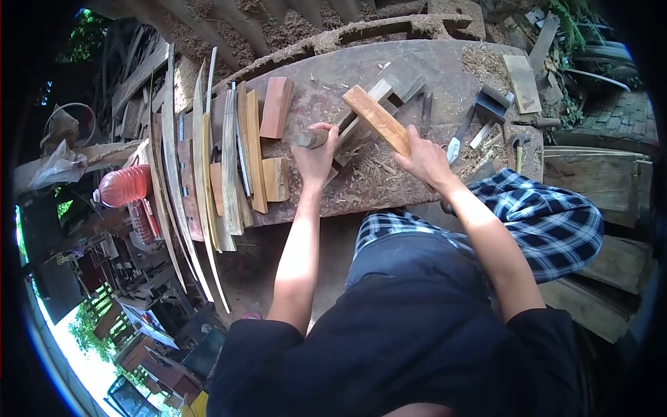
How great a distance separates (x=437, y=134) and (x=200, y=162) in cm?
77.1

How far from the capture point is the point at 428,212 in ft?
3.834

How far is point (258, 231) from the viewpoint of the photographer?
1.450m

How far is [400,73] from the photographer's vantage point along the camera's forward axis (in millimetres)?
452

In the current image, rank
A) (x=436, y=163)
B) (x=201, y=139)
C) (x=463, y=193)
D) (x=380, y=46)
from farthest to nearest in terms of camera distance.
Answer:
(x=201, y=139)
(x=380, y=46)
(x=436, y=163)
(x=463, y=193)

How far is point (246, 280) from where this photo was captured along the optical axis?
1603 millimetres

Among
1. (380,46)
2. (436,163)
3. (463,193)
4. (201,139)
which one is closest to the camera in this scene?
(463,193)

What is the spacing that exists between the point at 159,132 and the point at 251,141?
0.535 m

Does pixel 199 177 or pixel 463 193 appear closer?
pixel 463 193

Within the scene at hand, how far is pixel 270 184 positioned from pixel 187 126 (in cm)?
44.8

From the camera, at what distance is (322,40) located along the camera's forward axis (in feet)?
1.686

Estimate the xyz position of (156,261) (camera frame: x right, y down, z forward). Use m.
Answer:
(-1.602, 0.443, 1.310)

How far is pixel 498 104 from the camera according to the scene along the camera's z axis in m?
0.432

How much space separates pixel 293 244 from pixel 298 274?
53 mm

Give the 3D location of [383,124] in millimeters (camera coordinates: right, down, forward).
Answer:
(89, -178, 412)

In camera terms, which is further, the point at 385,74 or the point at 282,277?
the point at 385,74

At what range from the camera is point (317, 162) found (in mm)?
360

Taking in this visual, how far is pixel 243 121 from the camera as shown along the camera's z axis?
1.837ft

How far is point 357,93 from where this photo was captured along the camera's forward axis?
0.412 m

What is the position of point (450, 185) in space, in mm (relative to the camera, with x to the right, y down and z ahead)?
(193, -44, 337)

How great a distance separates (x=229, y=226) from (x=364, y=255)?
472 millimetres

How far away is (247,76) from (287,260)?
26.76 inches

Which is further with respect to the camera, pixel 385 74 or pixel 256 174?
pixel 256 174
